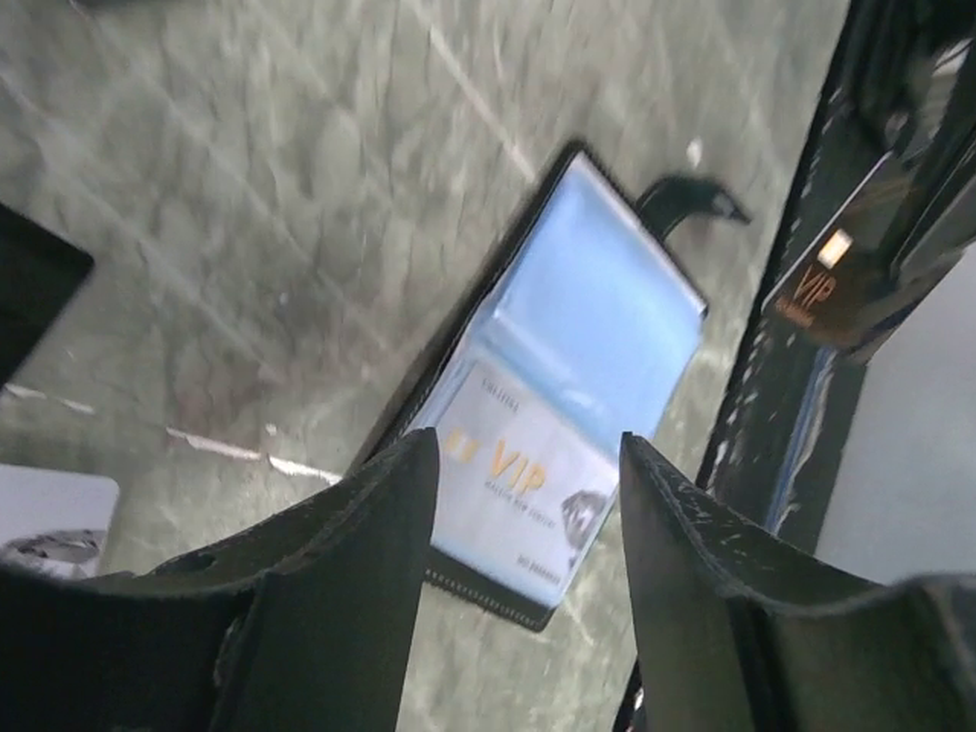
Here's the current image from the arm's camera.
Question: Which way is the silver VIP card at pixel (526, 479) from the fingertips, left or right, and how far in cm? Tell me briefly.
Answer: Something like 0.4 cm to the left.

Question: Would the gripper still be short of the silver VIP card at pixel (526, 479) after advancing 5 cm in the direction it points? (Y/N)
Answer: N

